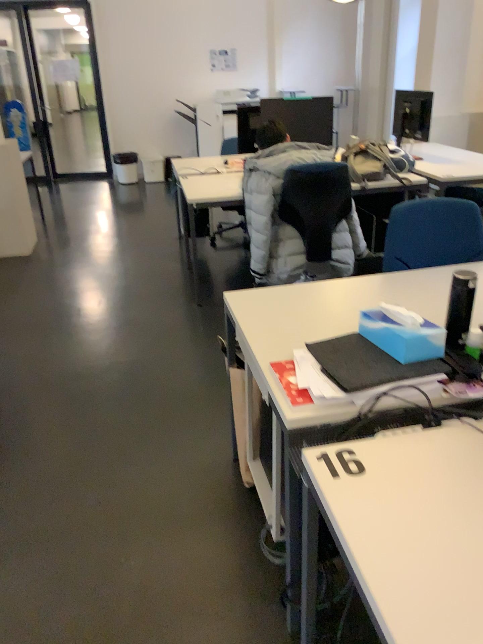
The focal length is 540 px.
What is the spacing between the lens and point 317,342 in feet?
4.79

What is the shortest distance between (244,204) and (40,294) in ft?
5.76

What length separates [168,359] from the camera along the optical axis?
2984 millimetres

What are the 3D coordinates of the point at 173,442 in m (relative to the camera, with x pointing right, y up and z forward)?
(-0.29, -0.55, 2.31)

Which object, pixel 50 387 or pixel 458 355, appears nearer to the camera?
pixel 458 355

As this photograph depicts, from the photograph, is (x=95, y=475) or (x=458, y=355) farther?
(x=95, y=475)

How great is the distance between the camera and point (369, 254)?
3.62 m

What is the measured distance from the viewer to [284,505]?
146 cm

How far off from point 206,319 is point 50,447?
4.53 ft

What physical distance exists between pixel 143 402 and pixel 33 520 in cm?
80

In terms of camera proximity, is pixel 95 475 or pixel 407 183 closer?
pixel 95 475

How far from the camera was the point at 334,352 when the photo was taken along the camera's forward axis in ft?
4.57

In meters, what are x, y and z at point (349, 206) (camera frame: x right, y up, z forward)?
(0.65, 0.64, 3.17)

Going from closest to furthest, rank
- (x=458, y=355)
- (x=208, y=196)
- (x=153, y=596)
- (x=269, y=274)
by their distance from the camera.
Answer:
(x=458, y=355) < (x=153, y=596) < (x=269, y=274) < (x=208, y=196)

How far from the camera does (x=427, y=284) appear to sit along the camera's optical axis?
1894 mm

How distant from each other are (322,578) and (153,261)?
10.9 ft

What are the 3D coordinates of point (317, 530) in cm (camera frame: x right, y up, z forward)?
(17, -49, 121)

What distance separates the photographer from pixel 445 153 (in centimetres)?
440

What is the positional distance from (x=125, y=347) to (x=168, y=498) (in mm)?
1303

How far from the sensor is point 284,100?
394 centimetres

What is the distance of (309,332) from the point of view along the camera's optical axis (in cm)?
158

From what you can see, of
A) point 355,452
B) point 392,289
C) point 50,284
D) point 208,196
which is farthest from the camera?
point 50,284

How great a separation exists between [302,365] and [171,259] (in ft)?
10.7
